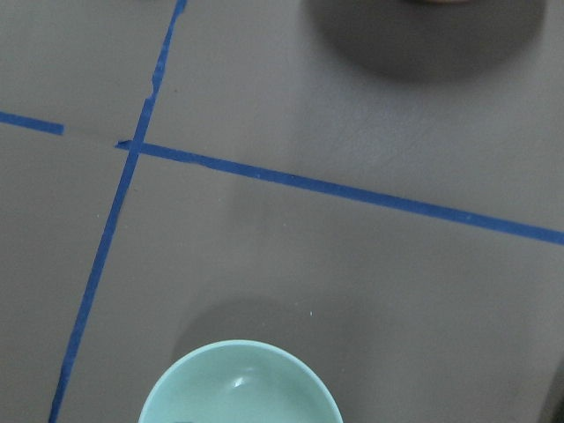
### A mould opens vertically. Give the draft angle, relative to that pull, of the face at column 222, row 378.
Roughly 51°

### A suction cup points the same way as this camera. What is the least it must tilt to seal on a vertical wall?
Roughly 79°

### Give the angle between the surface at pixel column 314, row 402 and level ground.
Roughly 51°

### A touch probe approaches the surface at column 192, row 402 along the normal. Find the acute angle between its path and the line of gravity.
Roughly 44°

